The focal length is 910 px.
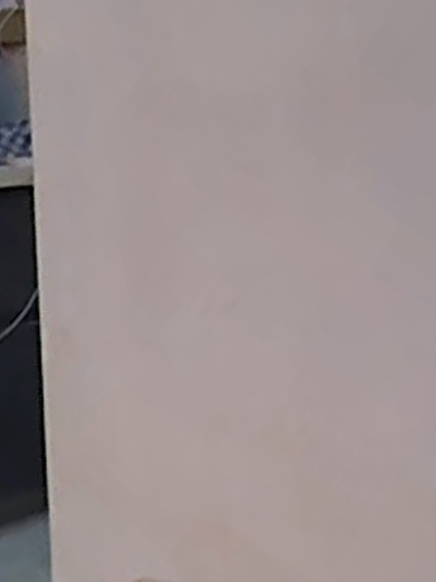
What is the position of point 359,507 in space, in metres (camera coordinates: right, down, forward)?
(0.093, 0.141, 0.626)

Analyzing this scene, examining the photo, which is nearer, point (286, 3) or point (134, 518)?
point (286, 3)

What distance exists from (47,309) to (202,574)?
297 mm

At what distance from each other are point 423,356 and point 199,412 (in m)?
0.240

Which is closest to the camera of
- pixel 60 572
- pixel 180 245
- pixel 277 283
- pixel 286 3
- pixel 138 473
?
pixel 286 3

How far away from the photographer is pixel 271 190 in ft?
2.033

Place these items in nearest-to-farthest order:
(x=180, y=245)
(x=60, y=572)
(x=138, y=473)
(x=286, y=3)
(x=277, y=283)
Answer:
(x=286, y=3) → (x=277, y=283) → (x=180, y=245) → (x=138, y=473) → (x=60, y=572)

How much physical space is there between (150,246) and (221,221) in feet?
0.339

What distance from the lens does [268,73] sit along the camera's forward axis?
58.2 centimetres

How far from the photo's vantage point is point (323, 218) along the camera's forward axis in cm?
59.5

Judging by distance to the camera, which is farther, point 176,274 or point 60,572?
point 60,572

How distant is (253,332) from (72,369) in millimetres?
267

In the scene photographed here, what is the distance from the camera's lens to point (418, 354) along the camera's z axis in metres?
0.569

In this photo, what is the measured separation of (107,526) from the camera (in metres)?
0.876

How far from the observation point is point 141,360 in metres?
0.798

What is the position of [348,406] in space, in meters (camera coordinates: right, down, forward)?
(0.086, 0.076, 0.626)

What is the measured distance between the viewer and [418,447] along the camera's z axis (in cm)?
58.2

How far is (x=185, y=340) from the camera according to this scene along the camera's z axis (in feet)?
2.445

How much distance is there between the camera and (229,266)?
0.677m

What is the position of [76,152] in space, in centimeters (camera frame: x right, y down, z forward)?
(-12.9, -12.5, 81.1)

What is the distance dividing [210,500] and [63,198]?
0.992ft

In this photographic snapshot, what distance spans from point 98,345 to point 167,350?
0.102m

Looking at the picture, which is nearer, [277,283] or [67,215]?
[277,283]
